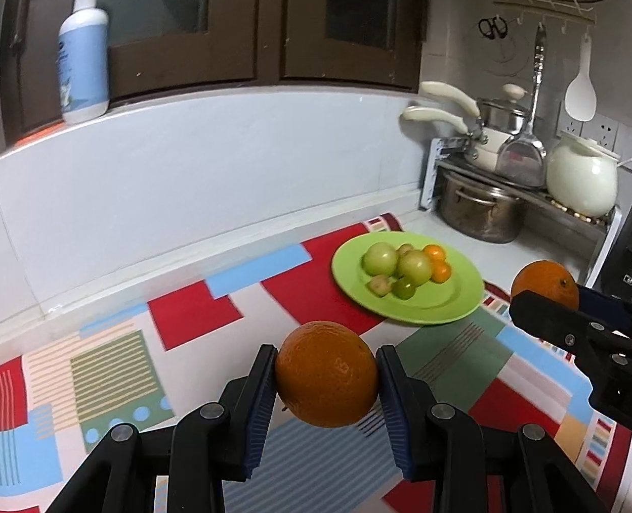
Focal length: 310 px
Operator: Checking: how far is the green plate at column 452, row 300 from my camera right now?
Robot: 38.7 cm
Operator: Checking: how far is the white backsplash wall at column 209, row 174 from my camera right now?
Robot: 36.7 cm
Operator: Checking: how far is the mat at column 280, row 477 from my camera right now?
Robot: 20.2 cm
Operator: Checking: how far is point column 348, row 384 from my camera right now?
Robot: 9.5 cm
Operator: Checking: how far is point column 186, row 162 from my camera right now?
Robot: 34.0 cm
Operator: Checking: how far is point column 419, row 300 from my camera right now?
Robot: 39.2 cm
